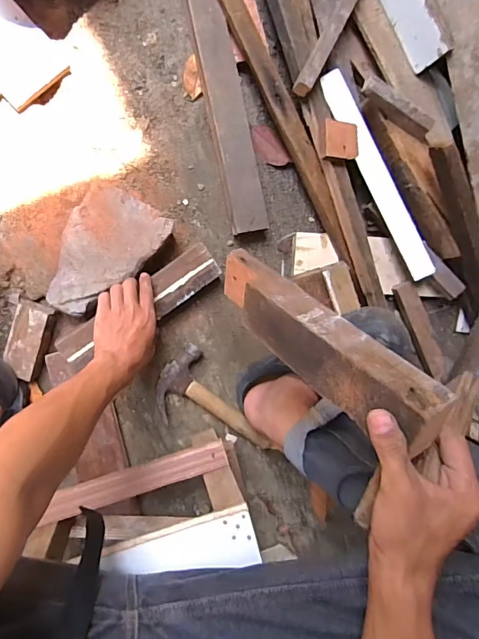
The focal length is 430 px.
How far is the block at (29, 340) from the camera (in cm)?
67.3
